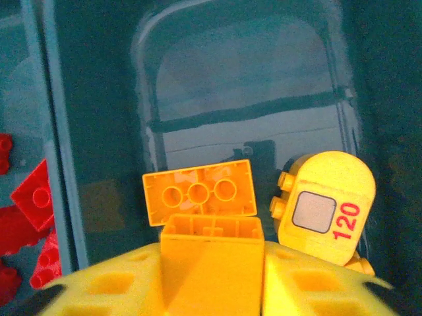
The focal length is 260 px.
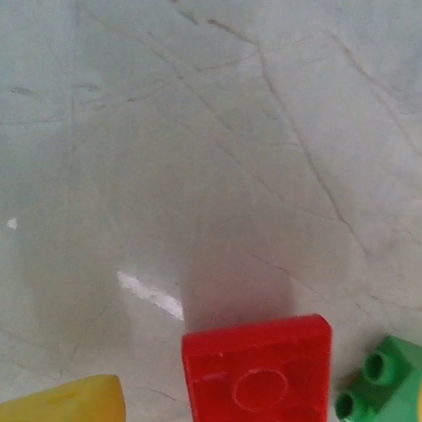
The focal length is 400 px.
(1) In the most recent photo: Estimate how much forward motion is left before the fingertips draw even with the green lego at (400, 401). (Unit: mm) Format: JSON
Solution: {"estimate_mm": 14}
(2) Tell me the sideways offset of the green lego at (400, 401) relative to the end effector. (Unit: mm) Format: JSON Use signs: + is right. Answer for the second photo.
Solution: {"right_mm": 37}
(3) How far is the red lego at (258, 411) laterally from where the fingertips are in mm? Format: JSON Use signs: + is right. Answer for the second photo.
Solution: {"right_mm": -3}
